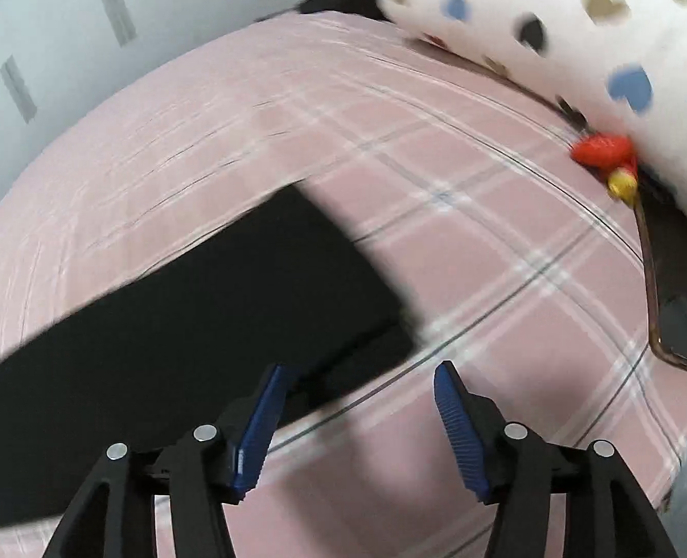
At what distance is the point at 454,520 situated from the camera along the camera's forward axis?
0.379 feet

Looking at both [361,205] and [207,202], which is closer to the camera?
[361,205]

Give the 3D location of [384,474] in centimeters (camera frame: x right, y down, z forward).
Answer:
(2.0, 9.8, 13.7)

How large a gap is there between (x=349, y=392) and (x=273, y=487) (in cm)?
6.9

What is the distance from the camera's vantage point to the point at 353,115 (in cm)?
34.1

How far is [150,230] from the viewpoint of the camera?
29.1 centimetres

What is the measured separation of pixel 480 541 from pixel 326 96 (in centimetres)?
48.1

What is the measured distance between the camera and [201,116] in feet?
1.451

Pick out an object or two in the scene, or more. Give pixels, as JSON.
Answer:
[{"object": "phone", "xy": [682, 316]}]

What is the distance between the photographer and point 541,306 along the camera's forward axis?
172mm

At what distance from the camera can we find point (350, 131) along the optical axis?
0.320 meters

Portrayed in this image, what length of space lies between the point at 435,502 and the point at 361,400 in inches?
2.69

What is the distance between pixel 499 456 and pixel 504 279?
0.481 ft

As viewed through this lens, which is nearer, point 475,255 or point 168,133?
point 475,255

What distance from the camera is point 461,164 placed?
262 millimetres

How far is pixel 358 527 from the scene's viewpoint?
0.122m

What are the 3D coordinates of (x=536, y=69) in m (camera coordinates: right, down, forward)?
(0.223, -0.253, 0.262)

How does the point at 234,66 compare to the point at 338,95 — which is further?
the point at 234,66
